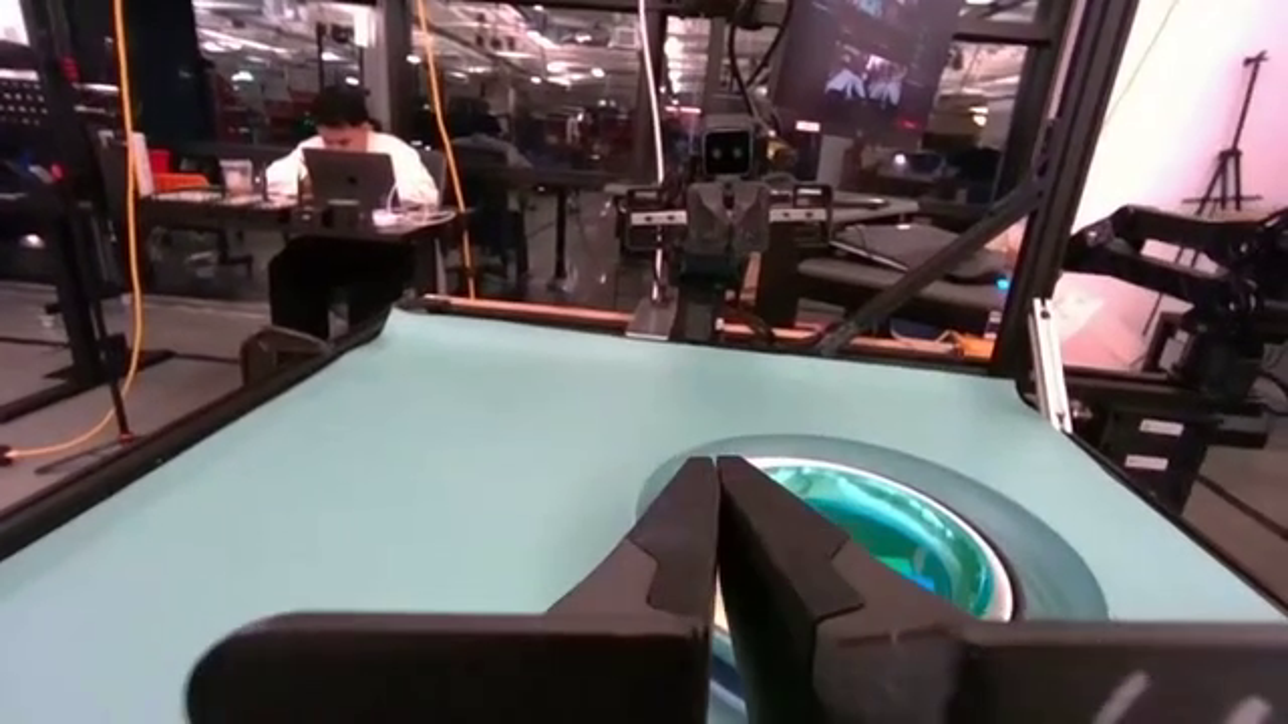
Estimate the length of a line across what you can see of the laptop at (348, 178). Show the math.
Actual size ≈ 29.9 cm
Edge pixels: (309, 176), (393, 182)
Size in the image = √((393 − 309)² + (182 − 176)²) = 84 px
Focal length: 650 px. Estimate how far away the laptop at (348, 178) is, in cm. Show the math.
Distance from the camera = focal length × actual size / size in the image = 650 × 29.9 / 84 = 231.4 cm
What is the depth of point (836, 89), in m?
1.12
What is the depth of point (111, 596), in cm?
34.2
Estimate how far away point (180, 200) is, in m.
1.97
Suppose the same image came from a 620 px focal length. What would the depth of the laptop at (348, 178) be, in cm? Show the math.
Distance from the camera = focal length × actual size / size in the image = 620 × 29.9 / 84 = 220.7 cm
